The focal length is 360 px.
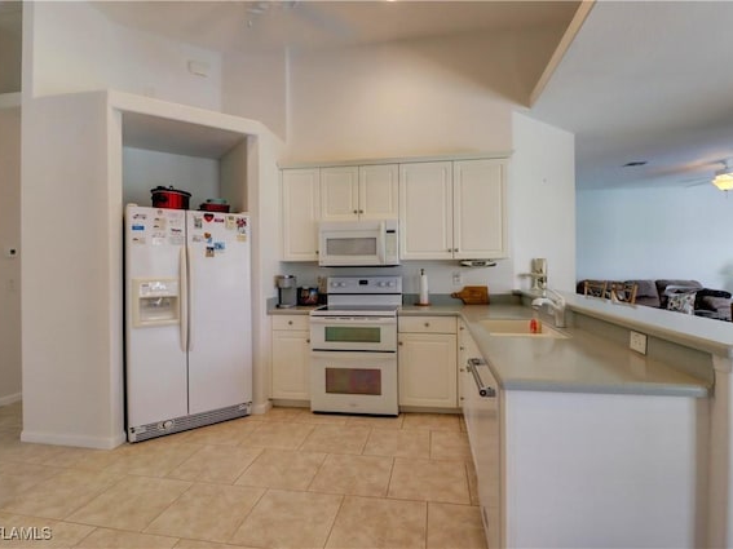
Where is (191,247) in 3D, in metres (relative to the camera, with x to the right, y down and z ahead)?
(-1.36, -0.21, 2.85)

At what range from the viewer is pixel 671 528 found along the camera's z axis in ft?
3.65

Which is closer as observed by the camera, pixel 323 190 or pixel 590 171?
pixel 323 190

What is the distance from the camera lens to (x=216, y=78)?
3.85 m

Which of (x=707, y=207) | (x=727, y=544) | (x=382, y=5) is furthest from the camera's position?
(x=707, y=207)

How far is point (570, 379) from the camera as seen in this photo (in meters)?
1.19

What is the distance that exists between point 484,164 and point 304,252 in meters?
1.84

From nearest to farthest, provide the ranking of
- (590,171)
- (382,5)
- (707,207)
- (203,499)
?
(203,499) < (382,5) < (590,171) < (707,207)

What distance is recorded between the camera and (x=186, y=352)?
2.86m

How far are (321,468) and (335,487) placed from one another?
231 millimetres

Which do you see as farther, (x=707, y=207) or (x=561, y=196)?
(x=707, y=207)

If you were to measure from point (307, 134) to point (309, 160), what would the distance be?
0.29 meters

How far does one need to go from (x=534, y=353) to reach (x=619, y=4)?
77.4 inches

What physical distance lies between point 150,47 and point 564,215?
438cm

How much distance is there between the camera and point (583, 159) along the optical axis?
15.5 ft

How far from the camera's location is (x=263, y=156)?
3.22 metres

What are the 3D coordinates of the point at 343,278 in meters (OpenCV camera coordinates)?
(-0.22, 0.04, 3.54)

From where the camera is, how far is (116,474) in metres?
2.26

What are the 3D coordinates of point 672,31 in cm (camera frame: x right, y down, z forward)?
(183, -145, 209)

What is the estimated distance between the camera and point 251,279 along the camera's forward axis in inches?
125

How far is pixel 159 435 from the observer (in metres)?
2.76

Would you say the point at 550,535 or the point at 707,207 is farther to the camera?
the point at 707,207

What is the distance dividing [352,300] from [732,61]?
10.9ft
